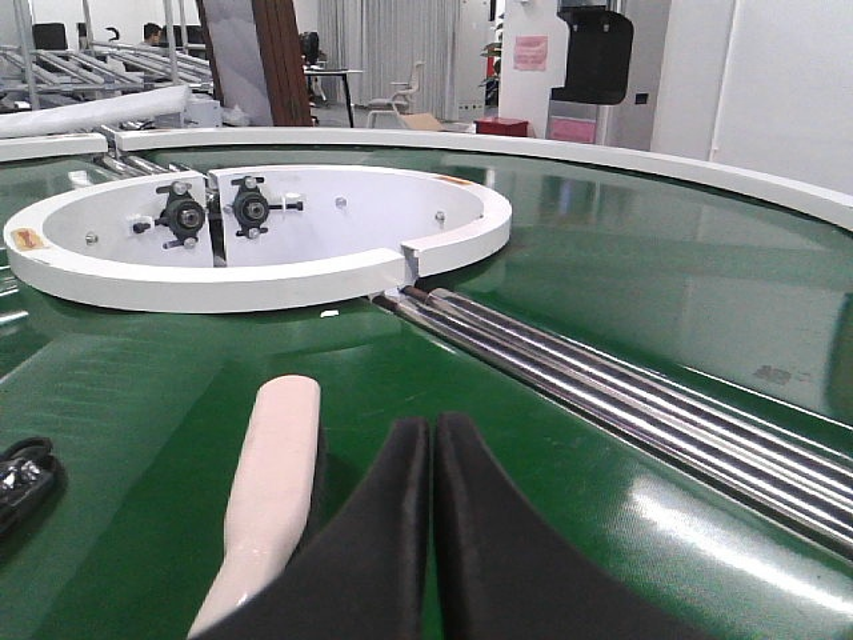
Query: Of the rods at pixel (640,392) or the broom at pixel (273,467), which one would someone be wrong to call the one on the right in this photo? Return JSON.
Result: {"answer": "the broom"}
Query: Drawing a vertical line through the rods at pixel (640,392), how many of the broom at pixel (273,467) and the rods at pixel (640,392) lie strictly to its right in the picture: none or one? Return JSON.
Result: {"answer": "none"}
Query: With +z pointing forward from the camera, does the rods at pixel (640,392) have the lesser z coordinate compared with the broom at pixel (273,467)? Return JSON.
Result: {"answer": "no"}
